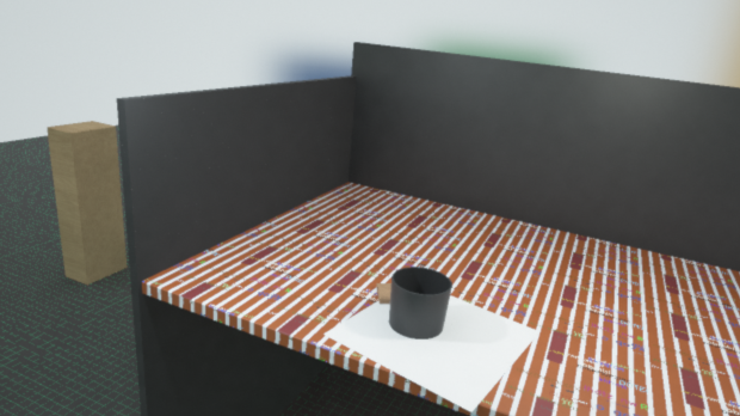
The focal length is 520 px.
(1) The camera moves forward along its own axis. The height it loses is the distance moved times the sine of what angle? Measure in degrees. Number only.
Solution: 19
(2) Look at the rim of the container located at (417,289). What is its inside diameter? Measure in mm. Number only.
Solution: 109
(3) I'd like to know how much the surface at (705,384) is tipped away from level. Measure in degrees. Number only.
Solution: 0
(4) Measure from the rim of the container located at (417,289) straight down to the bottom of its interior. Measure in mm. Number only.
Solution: 87
